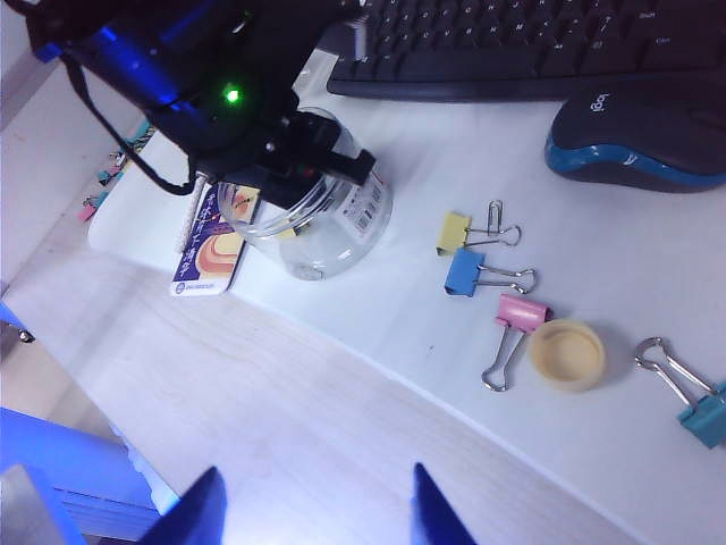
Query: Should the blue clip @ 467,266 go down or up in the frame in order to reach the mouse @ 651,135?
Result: Up.
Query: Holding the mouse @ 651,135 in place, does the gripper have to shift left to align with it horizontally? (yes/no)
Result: No.
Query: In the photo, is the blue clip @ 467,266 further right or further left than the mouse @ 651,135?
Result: Left.
